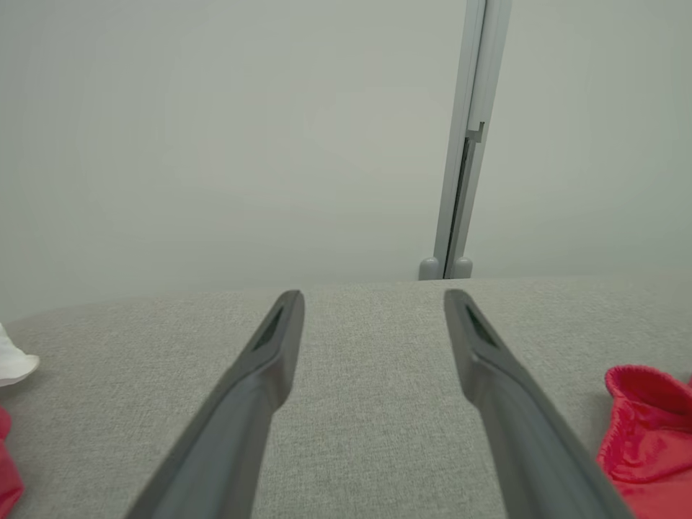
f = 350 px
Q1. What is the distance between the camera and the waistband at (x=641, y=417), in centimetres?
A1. 19.3 cm

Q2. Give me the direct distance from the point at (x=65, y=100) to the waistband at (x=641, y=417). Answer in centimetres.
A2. 79.2 cm

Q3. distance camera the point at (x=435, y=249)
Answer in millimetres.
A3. 726 mm

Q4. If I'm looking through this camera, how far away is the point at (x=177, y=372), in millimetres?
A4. 268 mm

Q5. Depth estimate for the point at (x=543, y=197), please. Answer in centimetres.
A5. 67.9 cm

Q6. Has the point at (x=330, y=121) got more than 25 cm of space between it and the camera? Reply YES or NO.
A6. YES

